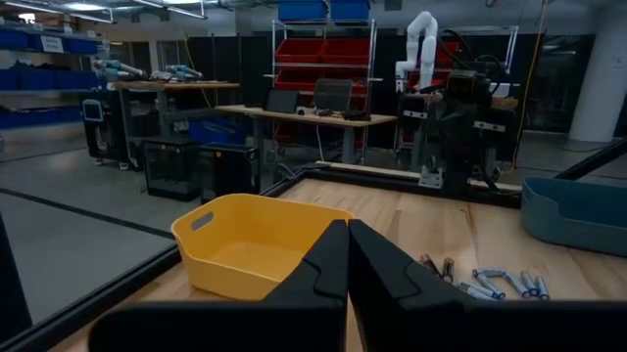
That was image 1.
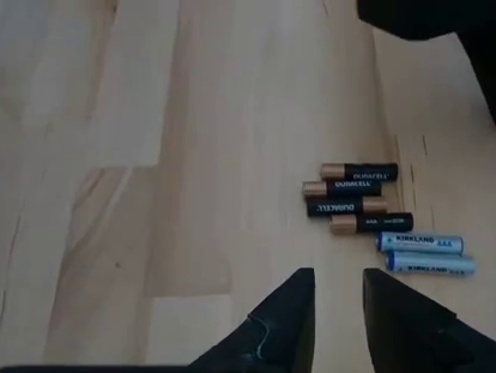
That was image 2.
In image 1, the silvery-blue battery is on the right.
